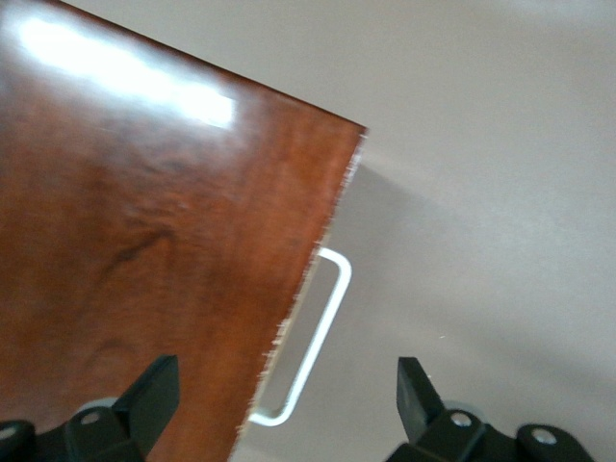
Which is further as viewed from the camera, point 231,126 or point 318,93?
point 318,93

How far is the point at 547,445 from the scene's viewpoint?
0.093 meters

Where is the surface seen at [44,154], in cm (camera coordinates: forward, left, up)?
(25.4, 18.3, 5.5)

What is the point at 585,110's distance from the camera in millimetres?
437

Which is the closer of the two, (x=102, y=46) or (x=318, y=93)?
(x=102, y=46)

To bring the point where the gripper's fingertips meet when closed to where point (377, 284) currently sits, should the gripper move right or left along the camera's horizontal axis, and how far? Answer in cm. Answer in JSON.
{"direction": "right", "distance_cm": 9.4}

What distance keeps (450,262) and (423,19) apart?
291 millimetres

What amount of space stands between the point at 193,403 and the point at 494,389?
389mm

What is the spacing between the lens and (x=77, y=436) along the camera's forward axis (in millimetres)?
102

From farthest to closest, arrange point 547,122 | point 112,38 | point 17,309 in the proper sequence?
point 547,122 > point 17,309 > point 112,38

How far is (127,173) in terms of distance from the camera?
9.96 inches

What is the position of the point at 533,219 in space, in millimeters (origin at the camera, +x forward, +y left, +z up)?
(453, -272, 19)

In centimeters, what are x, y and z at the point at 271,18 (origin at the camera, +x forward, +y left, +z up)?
(44.2, 4.7, 25.8)

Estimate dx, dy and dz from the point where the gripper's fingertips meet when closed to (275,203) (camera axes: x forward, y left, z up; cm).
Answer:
(8.7, 1.3, 8.3)

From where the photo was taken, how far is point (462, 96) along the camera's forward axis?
441 millimetres

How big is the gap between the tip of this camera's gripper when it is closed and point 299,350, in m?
0.329

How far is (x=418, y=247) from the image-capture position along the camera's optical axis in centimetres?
46.2

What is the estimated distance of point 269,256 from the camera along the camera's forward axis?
255 millimetres

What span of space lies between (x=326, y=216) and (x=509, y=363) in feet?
1.222

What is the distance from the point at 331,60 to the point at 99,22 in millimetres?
267

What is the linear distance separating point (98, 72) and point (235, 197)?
12.3 cm

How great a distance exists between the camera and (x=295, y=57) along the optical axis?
1.460ft

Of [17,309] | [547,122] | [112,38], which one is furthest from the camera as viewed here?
[547,122]

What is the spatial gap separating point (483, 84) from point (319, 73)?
0.196 metres

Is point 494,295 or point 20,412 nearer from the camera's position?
point 20,412

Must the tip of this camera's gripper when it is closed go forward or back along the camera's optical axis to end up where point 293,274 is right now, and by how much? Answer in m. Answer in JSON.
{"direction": "forward", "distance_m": 0.092}

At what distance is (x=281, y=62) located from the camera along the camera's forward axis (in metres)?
0.446
